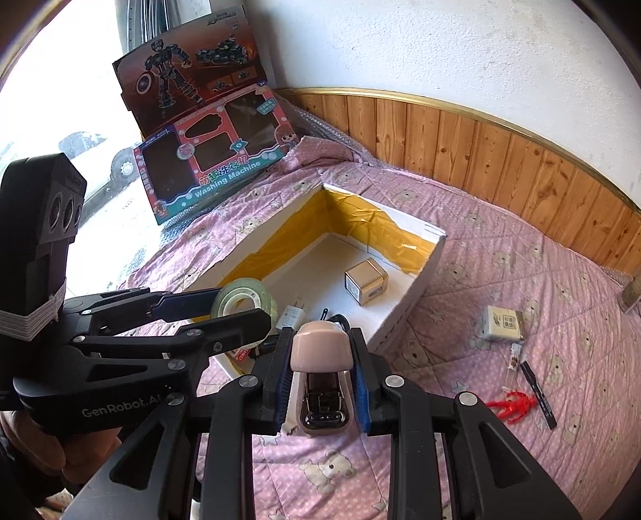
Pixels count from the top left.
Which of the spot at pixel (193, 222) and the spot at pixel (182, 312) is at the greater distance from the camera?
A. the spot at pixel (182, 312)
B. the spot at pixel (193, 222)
B. the spot at pixel (193, 222)
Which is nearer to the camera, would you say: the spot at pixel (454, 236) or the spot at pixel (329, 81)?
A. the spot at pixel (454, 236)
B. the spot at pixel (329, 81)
A. the spot at pixel (454, 236)
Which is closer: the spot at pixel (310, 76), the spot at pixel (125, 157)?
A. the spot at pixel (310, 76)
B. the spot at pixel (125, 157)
A. the spot at pixel (310, 76)
